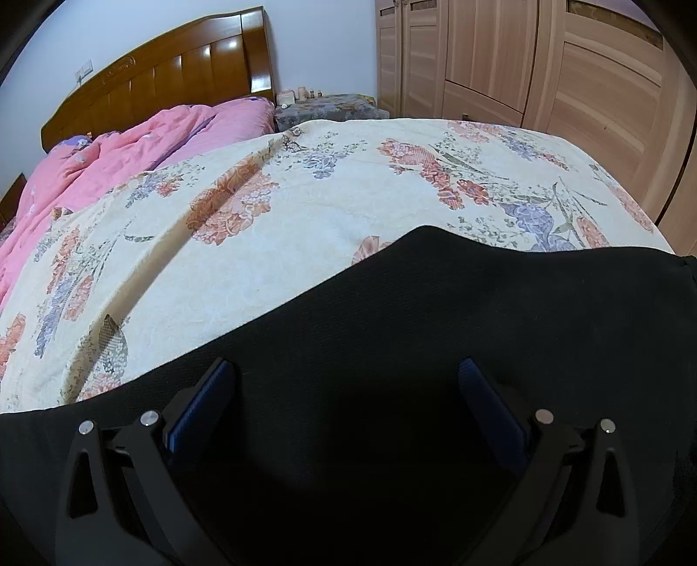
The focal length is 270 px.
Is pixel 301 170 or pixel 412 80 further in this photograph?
pixel 412 80

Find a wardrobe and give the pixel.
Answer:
(545,65)

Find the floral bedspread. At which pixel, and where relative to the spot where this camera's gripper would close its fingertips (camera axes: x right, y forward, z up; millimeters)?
[283,244], offset (-43, 48, 63)

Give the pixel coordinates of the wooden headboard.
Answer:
[174, 74]

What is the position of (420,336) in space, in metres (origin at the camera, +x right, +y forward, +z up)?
(0.031, 0.111, -0.022)

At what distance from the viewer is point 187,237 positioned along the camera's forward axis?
0.633 ft

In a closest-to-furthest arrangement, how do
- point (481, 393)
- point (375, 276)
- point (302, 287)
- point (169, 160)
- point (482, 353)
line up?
point (481, 393) < point (482, 353) < point (375, 276) < point (302, 287) < point (169, 160)

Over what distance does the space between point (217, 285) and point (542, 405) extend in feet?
0.636

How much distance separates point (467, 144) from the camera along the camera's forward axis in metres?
0.274

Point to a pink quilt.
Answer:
[131,144]

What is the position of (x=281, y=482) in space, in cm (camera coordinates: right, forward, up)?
(-2.5, 8.0, -7.5)

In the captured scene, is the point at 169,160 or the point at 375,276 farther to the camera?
the point at 169,160

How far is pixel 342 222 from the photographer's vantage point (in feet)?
0.618

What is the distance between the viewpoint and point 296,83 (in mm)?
1250

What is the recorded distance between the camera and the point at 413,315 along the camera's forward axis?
0.116 m

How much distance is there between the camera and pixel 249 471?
0.082 metres

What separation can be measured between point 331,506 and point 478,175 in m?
0.277

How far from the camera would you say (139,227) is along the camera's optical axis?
8.52 inches

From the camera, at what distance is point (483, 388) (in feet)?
0.274

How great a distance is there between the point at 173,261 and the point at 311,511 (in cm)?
19.1

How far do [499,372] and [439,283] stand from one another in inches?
2.00
